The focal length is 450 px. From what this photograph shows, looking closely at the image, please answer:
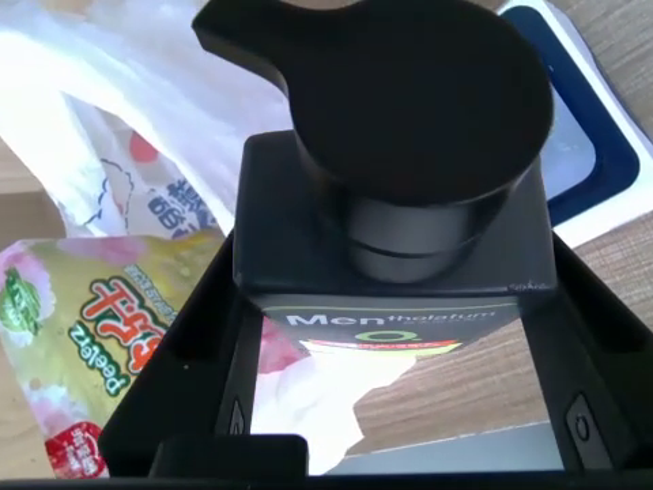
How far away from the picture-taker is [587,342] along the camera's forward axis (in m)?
0.080

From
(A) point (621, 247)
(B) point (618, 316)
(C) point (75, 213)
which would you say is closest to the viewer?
(B) point (618, 316)

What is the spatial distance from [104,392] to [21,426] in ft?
1.344

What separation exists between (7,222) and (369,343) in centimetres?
67.6

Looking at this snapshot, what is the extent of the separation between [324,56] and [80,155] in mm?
310

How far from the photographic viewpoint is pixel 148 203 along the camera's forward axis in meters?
0.420

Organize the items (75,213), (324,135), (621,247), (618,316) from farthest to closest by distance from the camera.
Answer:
(75,213), (621,247), (618,316), (324,135)

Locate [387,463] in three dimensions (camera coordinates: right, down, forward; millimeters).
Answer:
(51, 182, 366)

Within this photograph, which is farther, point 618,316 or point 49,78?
point 49,78

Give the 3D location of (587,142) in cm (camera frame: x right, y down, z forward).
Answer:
(11.5, -4.5, 18.9)

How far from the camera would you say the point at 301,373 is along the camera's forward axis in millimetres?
303

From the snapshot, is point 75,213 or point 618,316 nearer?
point 618,316

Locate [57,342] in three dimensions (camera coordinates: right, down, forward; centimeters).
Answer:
(-17.4, 6.3, 29.3)

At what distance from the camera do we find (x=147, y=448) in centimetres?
7.0

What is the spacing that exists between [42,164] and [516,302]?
0.327m

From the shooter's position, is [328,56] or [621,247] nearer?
[328,56]

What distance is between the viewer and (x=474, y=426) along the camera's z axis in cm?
31.2

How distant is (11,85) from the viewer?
275 millimetres

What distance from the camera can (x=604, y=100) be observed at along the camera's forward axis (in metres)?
0.180

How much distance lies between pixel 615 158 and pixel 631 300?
0.094 metres

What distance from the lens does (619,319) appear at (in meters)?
0.084

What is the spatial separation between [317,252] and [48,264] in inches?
11.40

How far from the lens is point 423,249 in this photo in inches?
2.68
